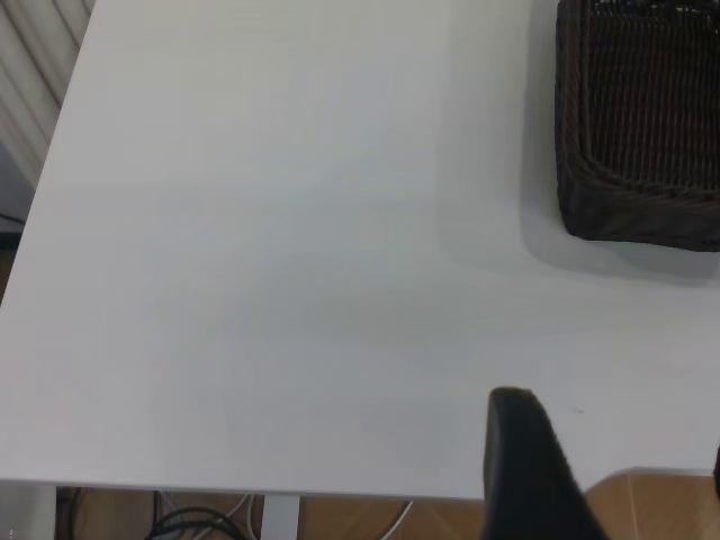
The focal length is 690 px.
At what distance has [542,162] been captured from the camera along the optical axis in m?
0.569

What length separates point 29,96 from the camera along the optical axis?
774mm

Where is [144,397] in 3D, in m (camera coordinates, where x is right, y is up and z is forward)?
(-0.155, -0.083, 0.481)

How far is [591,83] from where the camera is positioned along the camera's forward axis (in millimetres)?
588

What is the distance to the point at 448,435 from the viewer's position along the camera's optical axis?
465mm

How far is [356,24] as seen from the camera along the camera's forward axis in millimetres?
638

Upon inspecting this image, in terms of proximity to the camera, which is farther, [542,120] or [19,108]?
[19,108]

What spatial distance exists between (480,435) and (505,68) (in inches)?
13.05

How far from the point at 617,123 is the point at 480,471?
0.308 metres

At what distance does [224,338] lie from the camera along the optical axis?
0.500 meters

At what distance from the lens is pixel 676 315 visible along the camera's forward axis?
505mm

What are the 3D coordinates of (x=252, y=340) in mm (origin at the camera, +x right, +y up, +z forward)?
(-83, -45, 500)

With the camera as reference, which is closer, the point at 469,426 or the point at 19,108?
the point at 469,426

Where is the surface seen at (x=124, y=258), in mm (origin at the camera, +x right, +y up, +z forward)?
(-186, 15, 531)

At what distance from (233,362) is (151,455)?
0.081 m

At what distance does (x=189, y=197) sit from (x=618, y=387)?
354 mm

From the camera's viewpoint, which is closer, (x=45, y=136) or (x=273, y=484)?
(x=273, y=484)

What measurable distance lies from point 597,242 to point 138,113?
39.4 cm

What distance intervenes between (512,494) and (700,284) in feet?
1.588

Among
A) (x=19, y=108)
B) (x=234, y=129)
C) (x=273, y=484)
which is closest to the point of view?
(x=273, y=484)

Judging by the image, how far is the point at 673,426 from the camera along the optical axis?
46.2 centimetres

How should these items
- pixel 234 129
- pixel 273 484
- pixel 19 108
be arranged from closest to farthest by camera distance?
pixel 273 484 → pixel 234 129 → pixel 19 108

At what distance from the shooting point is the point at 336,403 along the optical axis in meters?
0.477
